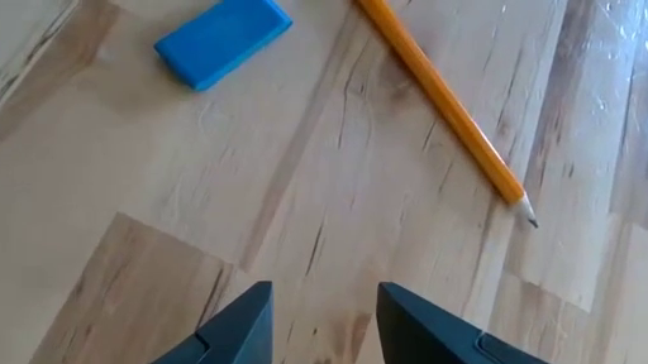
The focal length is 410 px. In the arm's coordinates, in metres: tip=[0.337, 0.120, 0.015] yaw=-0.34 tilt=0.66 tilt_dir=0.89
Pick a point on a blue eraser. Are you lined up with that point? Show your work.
Blue eraser: at (222, 41)
Spot straight below the gripper: (312, 303)
Error right in the picture ≈ -0.031 m
Error up in the picture ≈ 0.085 m
Picture right, in the arm's axes = (cos(yaw), sin(yaw)) = (cos(-0.34), sin(-0.34)) = (0.943, -0.333)
Picture up, in the arm's axes = (-sin(yaw), cos(yaw)) = (0.333, 0.943)
Move = error right × picture right + error up × picture up = -0.031 × (0.943, -0.333) + 0.085 × (0.333, 0.943) = (-0.001, 0.090) m
Goal = tip + move = (0.337, 0.120) + (-0.001, 0.090) = (0.336, 0.210) m
Length of the move = √((-0.001)² + 0.090²) = 0.090 m
Lined up (within 0.02 m)? 0.090 ≥ 0.02, so no
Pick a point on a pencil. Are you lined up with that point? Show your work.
Pencil: at (443, 108)
Spot straight below the gripper: (312, 303)
Error right in the picture ≈ 0.055 m
Error up in the picture ≈ 0.076 m
Picture right, in the arm's axes = (cos(yaw), sin(yaw)) = (cos(-0.34), sin(-0.34)) = (0.943, -0.333)
Picture up, in the arm's axes = (-sin(yaw), cos(yaw)) = (0.333, 0.943)
Move = error right × picture right + error up × picture up = 0.055 × (0.943, -0.333) + 0.076 × (0.333, 0.943) = (0.077, 0.053) m
Goal = tip + move = (0.337, 0.120) + (0.077, 0.053) = (0.414, 0.173) m
Length of the move = √(0.077² + 0.053²) = 0.093 m
Lined up (within 0.02 m)? 0.093 ≥ 0.02, so no
